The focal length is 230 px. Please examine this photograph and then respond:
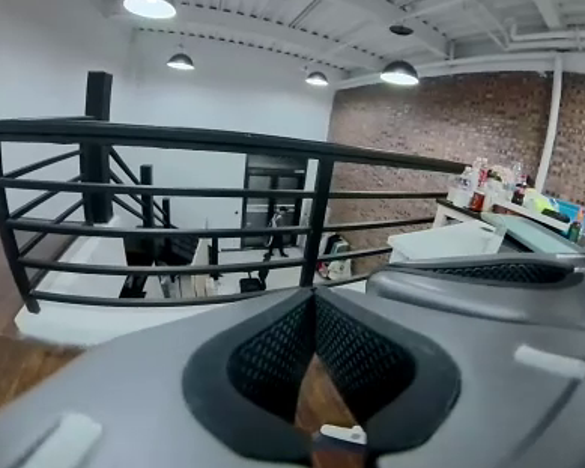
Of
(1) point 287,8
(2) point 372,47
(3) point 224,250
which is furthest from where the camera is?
(3) point 224,250

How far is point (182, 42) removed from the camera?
3771mm

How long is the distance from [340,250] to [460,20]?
5134mm

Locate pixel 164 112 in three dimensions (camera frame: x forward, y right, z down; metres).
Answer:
(4.432, -3.066, -2.695)

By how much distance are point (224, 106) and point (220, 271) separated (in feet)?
16.915

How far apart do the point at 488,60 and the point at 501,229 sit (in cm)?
368.6

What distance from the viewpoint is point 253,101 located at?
497.8 centimetres

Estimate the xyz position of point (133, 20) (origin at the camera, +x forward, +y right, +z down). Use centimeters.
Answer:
(273.7, -335.8, -399.3)

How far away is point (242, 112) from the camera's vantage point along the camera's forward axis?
5.018 m

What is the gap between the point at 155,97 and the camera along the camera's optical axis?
4199 mm

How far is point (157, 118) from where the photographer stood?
4.442 metres

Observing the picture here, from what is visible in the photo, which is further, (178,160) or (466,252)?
(178,160)

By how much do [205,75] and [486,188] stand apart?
5738mm

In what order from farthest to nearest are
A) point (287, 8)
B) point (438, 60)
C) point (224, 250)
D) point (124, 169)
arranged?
point (224, 250) > point (438, 60) > point (287, 8) > point (124, 169)

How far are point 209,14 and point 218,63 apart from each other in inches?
67.09

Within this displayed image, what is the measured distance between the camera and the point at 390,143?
4.120 meters

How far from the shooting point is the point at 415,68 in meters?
3.105

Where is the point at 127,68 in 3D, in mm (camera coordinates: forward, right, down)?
(3585, -3830, -3436)

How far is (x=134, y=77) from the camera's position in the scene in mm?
3819

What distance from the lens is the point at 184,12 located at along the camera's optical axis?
2.490 m

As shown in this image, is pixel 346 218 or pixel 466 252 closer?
pixel 466 252

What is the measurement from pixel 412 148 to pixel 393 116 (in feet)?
2.909

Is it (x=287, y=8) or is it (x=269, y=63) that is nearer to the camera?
(x=287, y=8)
